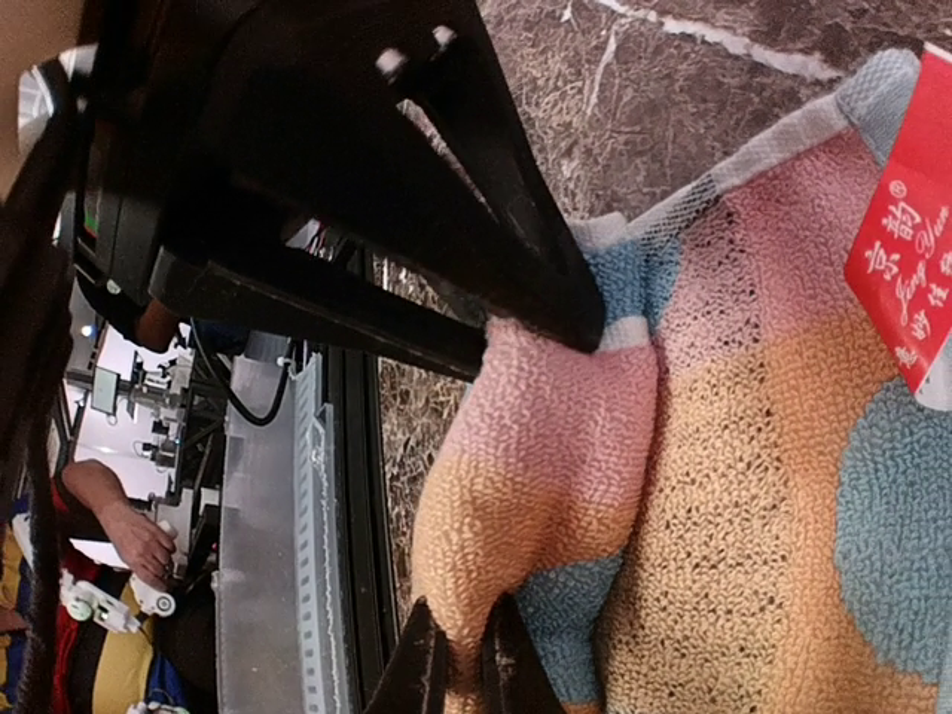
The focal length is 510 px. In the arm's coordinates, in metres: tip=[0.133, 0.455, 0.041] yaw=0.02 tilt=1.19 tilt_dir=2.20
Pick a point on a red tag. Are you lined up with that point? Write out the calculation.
Red tag: pixel (900, 256)
Where the gripper would land, going straight down: (549, 609)
Error right in the picture ≈ 0.089 m
Error up in the picture ≈ 0.041 m
Picture right, in the arm's axes = (cos(yaw), sin(yaw)) = (cos(0.02), sin(0.02)) = (1.000, 0.020)
Picture up, in the arm's axes = (-sin(yaw), cos(yaw)) = (-0.020, 1.000)
Move = error right × picture right + error up × picture up = 0.089 × (1.000, 0.020) + 0.041 × (-0.020, 1.000) = (0.088, 0.043) m
Target = tip + move = (0.133, 0.455) + (0.088, 0.043) = (0.221, 0.498) m
Distance to move = √(0.088² + 0.043²) = 0.098 m
Lined up (within 0.02 m)? 0.098 ≥ 0.02, so no
